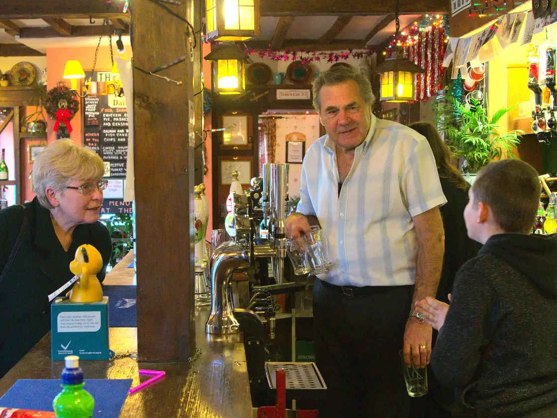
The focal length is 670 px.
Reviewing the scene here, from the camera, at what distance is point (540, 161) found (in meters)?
5.80

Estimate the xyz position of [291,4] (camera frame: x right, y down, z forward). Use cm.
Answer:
(13, -203, 670)

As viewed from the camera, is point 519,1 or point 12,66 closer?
point 519,1

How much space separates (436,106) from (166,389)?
537cm

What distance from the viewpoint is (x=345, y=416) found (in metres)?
2.52

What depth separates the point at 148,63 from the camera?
1.84 meters

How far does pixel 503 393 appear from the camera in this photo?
1.90 m

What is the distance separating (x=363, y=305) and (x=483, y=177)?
0.68 meters

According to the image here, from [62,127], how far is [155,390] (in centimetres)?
815

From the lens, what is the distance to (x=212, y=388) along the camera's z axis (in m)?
1.66

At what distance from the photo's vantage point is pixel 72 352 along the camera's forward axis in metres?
1.89

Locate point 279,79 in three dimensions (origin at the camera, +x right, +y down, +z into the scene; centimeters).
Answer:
(2, -178, 927)

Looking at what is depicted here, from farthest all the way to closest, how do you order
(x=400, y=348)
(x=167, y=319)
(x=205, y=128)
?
(x=205, y=128) → (x=400, y=348) → (x=167, y=319)

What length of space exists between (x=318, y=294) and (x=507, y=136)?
3545 millimetres

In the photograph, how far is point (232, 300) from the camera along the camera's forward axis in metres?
2.28

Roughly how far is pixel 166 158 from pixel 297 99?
7.66m

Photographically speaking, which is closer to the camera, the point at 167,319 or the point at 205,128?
the point at 167,319

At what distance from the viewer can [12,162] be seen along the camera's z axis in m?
11.0

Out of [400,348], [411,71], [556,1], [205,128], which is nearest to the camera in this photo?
[400,348]

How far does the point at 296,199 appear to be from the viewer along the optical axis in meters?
4.47

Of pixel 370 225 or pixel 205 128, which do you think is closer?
pixel 370 225

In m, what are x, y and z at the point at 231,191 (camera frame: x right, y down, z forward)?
(-0.25, -0.09, 3.47)

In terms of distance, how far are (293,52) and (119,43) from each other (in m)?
3.49
